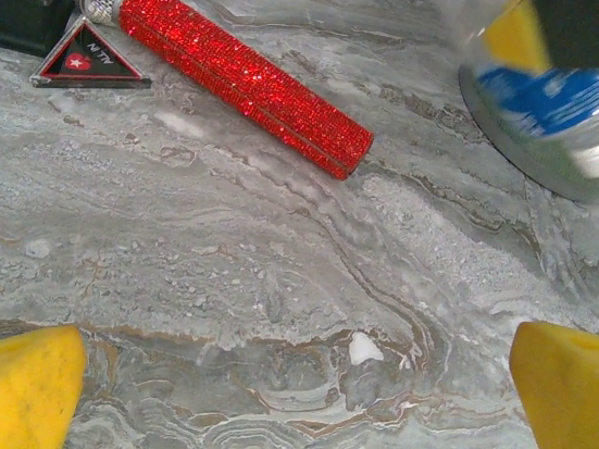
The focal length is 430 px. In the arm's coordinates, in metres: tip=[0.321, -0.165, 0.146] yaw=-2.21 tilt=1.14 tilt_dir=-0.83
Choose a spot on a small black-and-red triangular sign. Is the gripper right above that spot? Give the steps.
Small black-and-red triangular sign: at (84, 62)
Going straight down, the gripper lands at: (182, 431)
Gap right in the image ~ -0.096 m
Gap up in the image ~ 0.196 m
Image right, in the arm's axes = (cos(yaw), sin(yaw)) = (cos(-2.21), sin(-2.21)) = (-0.597, -0.803)
Image up, in the arm's axes = (-sin(yaw), cos(yaw)) = (0.803, -0.597)
Move = gap right * image right + gap up * image up = -0.096 * (-0.597, -0.803) + 0.196 * (0.803, -0.597) = (0.215, -0.040) m
Goal = tip + move = (0.321, -0.165) + (0.215, -0.040) = (0.536, -0.205) m
Distance to move = sqrt(0.215**2 + (-0.040)**2) = 0.219 m
Lined up (within 0.02 m)? 0.219 >= 0.02, so no
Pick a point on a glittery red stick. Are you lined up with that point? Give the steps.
Glittery red stick: at (192, 44)
Going straight down, the gripper lands at: (182, 431)
Gap right in the image ~ -0.035 m, ignoring height (the point only appears right of the landing spot because of the viewpoint)
Gap up in the image ~ 0.211 m
Image right, in the arm's axes = (cos(yaw), sin(yaw)) = (cos(-2.21), sin(-2.21)) = (-0.597, -0.803)
Image up, in the arm's axes = (-sin(yaw), cos(yaw)) = (0.803, -0.597)
Move = gap right * image right + gap up * image up = -0.035 * (-0.597, -0.803) + 0.211 * (0.803, -0.597) = (0.190, -0.098) m
Goal = tip + move = (0.321, -0.165) + (0.190, -0.098) = (0.511, -0.263) m
Distance to move = sqrt(0.190**2 + (-0.098)**2) = 0.214 m
Lined up (within 0.02 m)? 0.214 >= 0.02, so no
